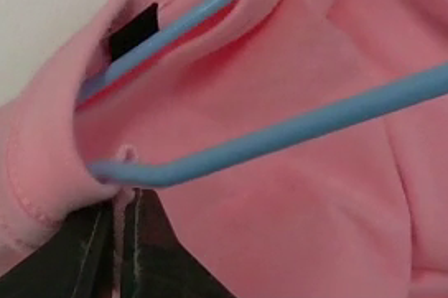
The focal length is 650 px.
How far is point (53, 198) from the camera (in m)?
0.115
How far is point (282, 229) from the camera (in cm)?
21.3
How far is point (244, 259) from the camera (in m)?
0.215
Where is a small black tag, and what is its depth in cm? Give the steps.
Location: (144, 25)
Opposite edges: (108, 51), (158, 15)
Size in pixels = sqrt((158 - 108)^2 + (51 - 15)^2) = 62 px
True size: about 1.6 cm
Distance from the camera = focal length * true size / size in pixels = 650 * 1.6 / 62 = 16.8 cm
